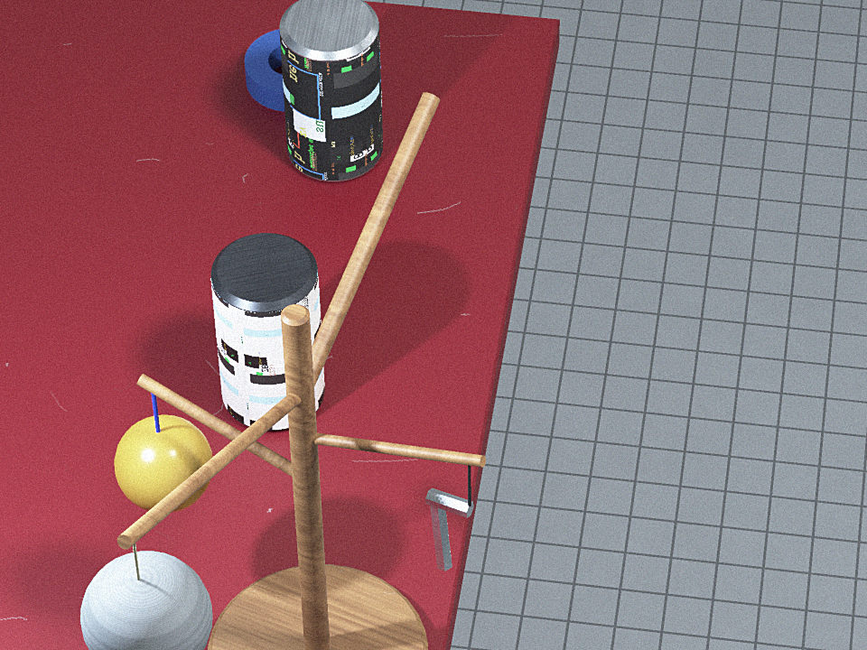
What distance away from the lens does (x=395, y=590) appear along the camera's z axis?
1.927 meters

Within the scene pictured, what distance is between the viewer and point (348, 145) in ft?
7.040

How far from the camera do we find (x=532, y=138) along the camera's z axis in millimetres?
2200

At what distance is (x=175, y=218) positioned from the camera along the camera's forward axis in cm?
215.4

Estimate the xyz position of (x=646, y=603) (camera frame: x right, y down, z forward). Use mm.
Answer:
(184, 241, 2746)

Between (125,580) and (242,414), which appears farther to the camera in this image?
(242,414)

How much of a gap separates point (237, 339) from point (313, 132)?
224mm

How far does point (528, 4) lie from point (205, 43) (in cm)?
102.4

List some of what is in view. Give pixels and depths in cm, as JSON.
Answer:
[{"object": "can", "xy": [254, 320], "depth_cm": 194.5}, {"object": "hex key", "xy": [440, 522], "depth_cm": 174.3}]

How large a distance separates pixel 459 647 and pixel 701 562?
230mm

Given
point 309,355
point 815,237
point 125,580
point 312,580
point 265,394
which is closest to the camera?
point 125,580

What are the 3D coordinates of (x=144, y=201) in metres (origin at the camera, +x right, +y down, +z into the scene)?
(-0.197, -0.084, 2.165)

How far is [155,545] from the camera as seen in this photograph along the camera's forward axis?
1.969 metres

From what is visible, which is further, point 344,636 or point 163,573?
point 344,636

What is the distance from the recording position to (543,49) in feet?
7.412

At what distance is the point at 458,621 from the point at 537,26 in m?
0.660

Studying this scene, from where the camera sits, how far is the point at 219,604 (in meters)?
1.939

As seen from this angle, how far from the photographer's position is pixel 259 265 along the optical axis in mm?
1958
